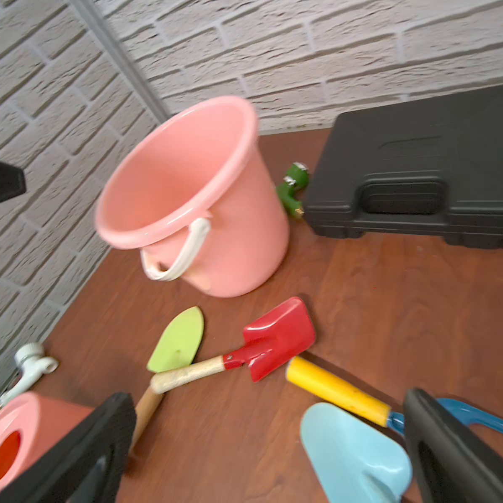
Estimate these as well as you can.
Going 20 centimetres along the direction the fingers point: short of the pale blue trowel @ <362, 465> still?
No
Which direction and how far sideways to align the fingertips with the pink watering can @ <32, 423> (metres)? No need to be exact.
Estimate: 0.24 metres to the left.
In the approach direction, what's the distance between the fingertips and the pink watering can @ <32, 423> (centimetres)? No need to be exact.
11 centimetres in the pointing direction.
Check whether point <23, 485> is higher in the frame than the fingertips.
No.
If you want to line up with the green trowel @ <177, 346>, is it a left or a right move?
I'm going with left.
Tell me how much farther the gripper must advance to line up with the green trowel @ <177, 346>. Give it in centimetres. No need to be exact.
I'd say 25 centimetres.
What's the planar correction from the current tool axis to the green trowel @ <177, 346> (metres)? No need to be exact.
The sideways and vertical offset from the gripper's axis to the green trowel @ <177, 346> is 0.14 metres to the left and 0.22 metres down.
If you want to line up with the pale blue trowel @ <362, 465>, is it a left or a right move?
Confirmed: right.
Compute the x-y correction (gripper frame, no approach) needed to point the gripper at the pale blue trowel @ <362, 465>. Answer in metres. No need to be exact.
It's 0.08 metres to the right and 0.18 metres down in the gripper's frame.
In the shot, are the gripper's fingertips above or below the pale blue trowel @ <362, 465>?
In the shot, the gripper's fingertips are above the pale blue trowel @ <362, 465>.
